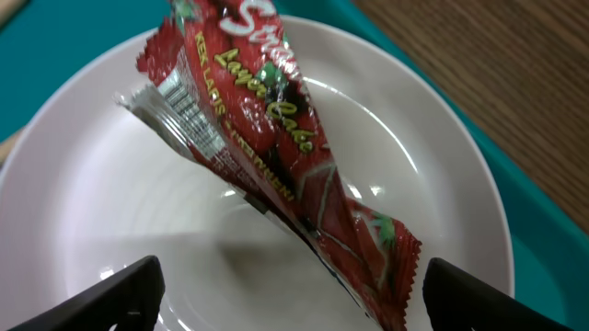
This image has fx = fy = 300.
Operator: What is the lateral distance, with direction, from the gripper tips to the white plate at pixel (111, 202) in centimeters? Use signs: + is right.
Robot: -7.3
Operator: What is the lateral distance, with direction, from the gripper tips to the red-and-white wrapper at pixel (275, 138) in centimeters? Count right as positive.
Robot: -0.5
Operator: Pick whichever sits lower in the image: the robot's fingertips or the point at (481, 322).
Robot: The point at (481, 322).
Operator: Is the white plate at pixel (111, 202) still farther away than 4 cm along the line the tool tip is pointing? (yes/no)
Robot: No.
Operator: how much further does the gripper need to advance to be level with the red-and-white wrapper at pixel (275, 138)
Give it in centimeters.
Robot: 0.9
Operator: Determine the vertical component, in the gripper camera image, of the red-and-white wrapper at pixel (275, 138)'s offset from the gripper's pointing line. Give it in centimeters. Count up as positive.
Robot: 4.2
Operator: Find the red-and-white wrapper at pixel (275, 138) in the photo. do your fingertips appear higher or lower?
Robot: Lower.
